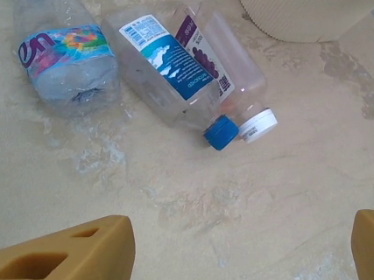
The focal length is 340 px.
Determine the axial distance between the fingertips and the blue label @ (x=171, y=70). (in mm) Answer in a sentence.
Projected onto the approach axis, the distance from the fingertips to the blue label @ (x=171, y=70) comes to 220 mm.
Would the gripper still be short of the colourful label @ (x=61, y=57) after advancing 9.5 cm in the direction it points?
Yes
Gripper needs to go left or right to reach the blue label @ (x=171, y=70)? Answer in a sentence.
The side of the gripper that the blue label @ (x=171, y=70) is on is the left.
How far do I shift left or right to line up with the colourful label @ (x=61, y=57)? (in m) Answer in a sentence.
Taken left-right from the claw, the colourful label @ (x=61, y=57) is located 0.142 m left.
